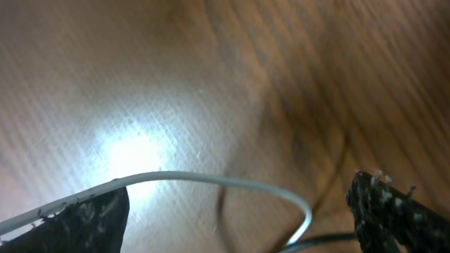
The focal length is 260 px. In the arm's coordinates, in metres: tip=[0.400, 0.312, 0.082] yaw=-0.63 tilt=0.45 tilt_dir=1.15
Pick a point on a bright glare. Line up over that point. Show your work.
Bright glare: pixel (133, 153)
Spot straight below the gripper: (244, 159)
Offset right in the image ≈ -0.082 m
Offset up in the image ≈ 0.001 m
Image right, in the arm's axes = (cos(yaw), sin(yaw)) = (cos(-0.63), sin(-0.63)) = (0.808, -0.589)
Image up, in the arm's axes = (-sin(yaw), cos(yaw)) = (0.589, 0.808)
Move = offset right × image right + offset up × image up = -0.082 × (0.808, -0.589) + 0.001 × (0.589, 0.808) = (-0.066, 0.049) m
Goal = tip + move = (0.400, 0.312) + (-0.066, 0.049) = (0.334, 0.361) m
Distance to move = √((-0.066)² + 0.049²) = 0.082 m
Lined up before the move (within 0.02 m)? 0.082 ≥ 0.02, so no
